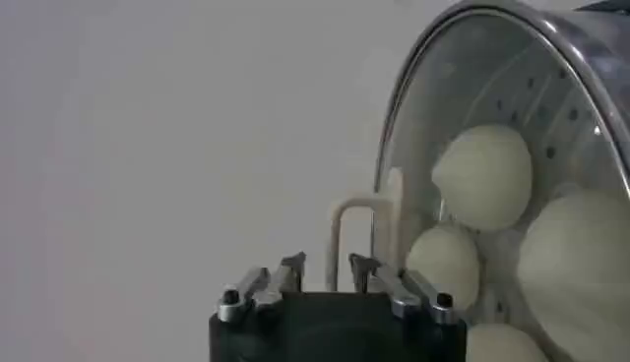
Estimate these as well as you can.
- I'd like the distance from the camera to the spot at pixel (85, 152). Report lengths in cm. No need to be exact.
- 50 centimetres
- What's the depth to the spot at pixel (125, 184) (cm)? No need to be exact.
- 51 centimetres
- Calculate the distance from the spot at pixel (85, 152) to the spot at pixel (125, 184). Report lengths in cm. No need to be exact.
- 8 centimetres
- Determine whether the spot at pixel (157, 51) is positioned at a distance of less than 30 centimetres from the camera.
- no
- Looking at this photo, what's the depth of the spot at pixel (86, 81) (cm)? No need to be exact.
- 50 centimetres
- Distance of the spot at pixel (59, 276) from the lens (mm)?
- 509 millimetres
